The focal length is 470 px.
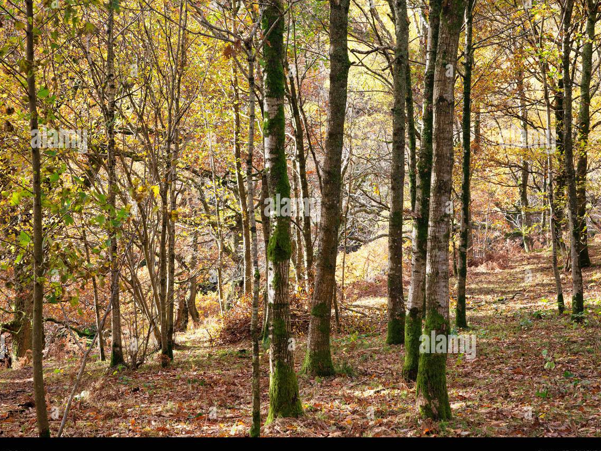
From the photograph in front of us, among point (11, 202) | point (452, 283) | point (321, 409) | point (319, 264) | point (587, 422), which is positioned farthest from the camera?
point (452, 283)

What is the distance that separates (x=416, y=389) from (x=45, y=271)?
15.4 ft

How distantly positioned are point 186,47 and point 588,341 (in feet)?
32.5

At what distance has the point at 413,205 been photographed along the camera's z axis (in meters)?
11.1

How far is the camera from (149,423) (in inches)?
255

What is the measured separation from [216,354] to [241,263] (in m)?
8.43

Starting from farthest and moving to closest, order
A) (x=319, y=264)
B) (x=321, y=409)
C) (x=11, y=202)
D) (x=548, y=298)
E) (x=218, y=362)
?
(x=548, y=298), (x=218, y=362), (x=319, y=264), (x=321, y=409), (x=11, y=202)

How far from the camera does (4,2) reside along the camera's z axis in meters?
9.82

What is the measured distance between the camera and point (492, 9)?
14.5 metres

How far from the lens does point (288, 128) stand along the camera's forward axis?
1898 cm

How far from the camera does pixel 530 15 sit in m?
11.6

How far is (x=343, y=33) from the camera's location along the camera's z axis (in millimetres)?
8167

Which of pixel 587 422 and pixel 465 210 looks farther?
pixel 465 210

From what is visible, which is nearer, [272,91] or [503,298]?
[272,91]

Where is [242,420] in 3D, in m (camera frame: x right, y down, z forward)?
(-0.80, 2.71, 6.48)

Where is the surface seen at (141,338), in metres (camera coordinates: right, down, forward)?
(-5.29, 3.74, 15.46)

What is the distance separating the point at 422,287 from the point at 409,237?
1258 cm

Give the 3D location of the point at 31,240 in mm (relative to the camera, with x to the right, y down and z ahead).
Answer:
(-2788, 158, 4817)

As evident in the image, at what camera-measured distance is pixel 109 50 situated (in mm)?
9169

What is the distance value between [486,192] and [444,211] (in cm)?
2250

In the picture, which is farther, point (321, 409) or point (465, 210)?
point (465, 210)
